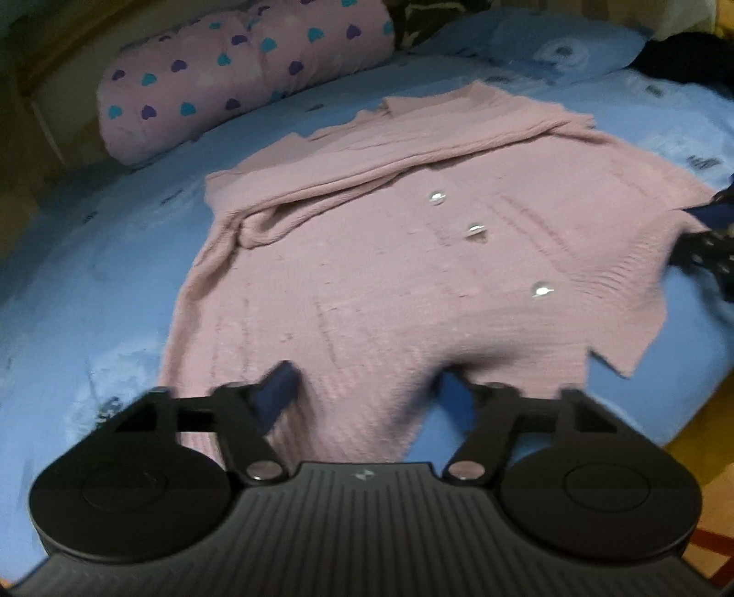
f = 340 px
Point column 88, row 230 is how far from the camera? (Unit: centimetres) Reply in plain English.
The range from the camera to point column 88, row 230 is 51.8 cm.

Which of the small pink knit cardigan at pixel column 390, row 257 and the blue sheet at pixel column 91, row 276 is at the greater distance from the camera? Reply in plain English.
Comparing how far the small pink knit cardigan at pixel column 390, row 257 and the blue sheet at pixel column 91, row 276 are from the camera, the farther is the blue sheet.

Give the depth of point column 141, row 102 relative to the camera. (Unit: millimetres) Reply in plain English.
From the viewpoint of this photo, point column 141, row 102 is 635 mm away.

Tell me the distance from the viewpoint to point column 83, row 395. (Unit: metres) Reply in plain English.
Point column 83, row 395 appears at a camera distance of 0.195 m.

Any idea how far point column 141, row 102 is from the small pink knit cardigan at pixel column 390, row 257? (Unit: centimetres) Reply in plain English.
Between point column 141, row 102 and the small pink knit cardigan at pixel column 390, row 257, the distance is 86.2 cm.

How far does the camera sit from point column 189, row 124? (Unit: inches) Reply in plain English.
Point column 189, row 124 sits 28.8 in from the camera.

